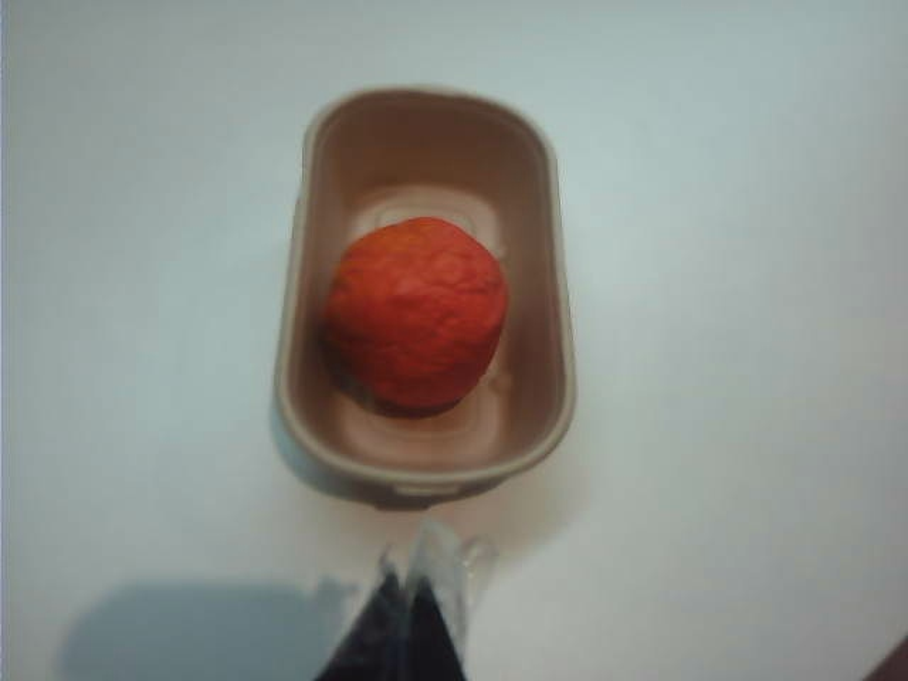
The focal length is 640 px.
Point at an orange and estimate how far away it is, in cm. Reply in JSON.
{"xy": [417, 298], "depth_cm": 23.3}
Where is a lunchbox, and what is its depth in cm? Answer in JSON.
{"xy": [392, 155], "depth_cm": 31.8}
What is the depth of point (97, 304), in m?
0.288
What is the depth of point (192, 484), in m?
0.261
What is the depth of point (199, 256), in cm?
30.5
